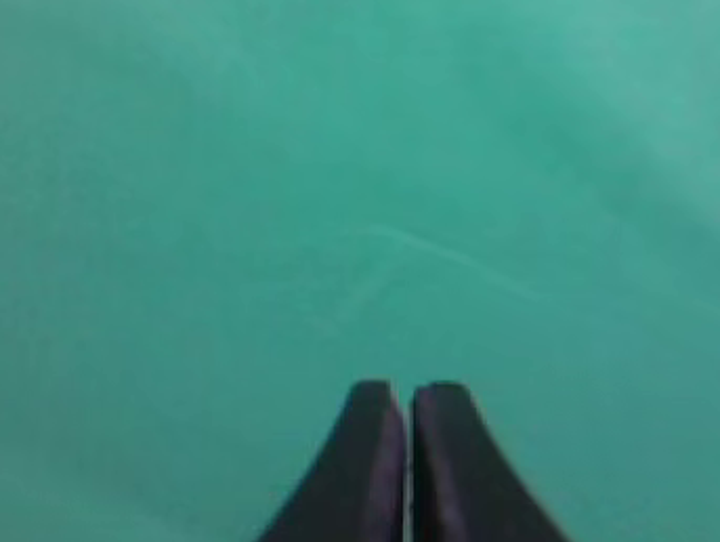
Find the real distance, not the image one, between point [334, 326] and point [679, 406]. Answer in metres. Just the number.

0.078

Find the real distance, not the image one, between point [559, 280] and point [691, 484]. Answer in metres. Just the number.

0.053

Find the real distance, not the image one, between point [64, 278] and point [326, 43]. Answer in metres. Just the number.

0.079

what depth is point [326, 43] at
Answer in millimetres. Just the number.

228

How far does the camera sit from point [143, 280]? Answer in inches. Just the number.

9.3

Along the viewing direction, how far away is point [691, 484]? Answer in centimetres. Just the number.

23.3

